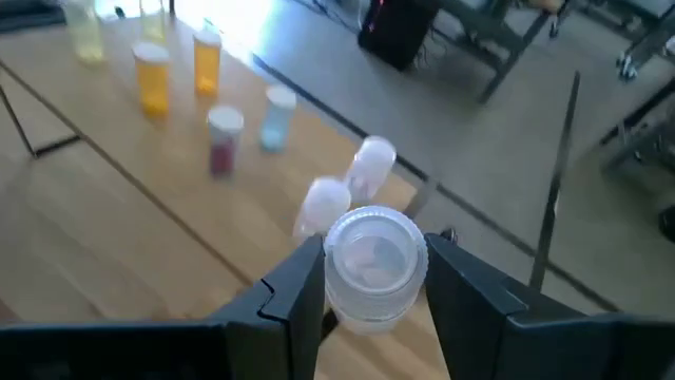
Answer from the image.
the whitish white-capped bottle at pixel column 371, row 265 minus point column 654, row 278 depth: -75 inches
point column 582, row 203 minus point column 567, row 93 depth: -49 inches
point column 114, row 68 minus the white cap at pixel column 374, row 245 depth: 9 inches
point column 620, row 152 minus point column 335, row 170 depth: 90 inches
